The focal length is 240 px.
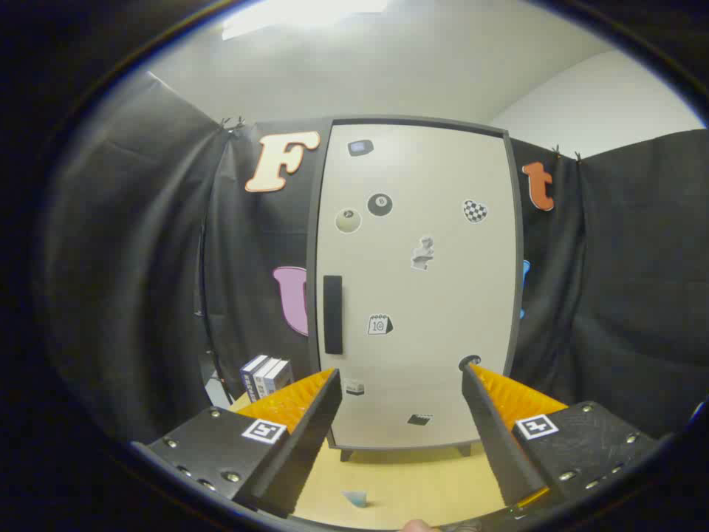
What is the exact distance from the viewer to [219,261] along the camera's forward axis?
0.947 m

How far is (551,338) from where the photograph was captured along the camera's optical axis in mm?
754

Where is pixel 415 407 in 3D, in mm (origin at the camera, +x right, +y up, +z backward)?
(105, -321, -390)

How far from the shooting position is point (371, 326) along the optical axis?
39.7cm

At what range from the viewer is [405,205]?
395mm

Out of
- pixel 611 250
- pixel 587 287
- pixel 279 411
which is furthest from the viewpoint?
pixel 587 287

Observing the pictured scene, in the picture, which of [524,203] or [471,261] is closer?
[471,261]

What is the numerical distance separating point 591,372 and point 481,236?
816 mm

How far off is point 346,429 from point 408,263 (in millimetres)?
428

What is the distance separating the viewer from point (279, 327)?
922 mm

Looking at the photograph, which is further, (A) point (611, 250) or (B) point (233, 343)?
(B) point (233, 343)

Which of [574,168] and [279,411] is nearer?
[279,411]

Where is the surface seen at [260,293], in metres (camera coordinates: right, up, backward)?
(-0.394, -0.124, -0.944)

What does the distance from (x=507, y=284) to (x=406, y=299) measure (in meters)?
0.185

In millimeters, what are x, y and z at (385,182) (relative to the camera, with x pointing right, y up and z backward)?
(49, 168, -401)

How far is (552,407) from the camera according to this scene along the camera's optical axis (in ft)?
0.200

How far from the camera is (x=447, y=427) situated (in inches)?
15.03

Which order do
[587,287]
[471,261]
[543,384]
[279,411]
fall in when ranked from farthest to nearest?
[543,384] → [587,287] → [471,261] → [279,411]

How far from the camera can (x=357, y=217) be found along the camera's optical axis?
1.325ft

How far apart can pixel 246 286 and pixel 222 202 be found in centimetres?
44.9

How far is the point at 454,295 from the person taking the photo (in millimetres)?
380

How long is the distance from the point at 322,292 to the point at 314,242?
3.77 inches

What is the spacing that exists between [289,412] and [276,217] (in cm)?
95.6
